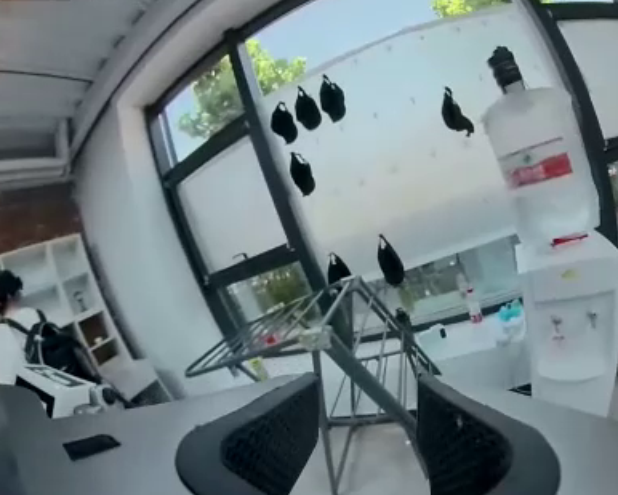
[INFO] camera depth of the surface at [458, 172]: 1036mm.
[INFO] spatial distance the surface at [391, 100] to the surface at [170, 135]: 1660mm.
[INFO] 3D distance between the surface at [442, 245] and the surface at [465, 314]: 405mm.
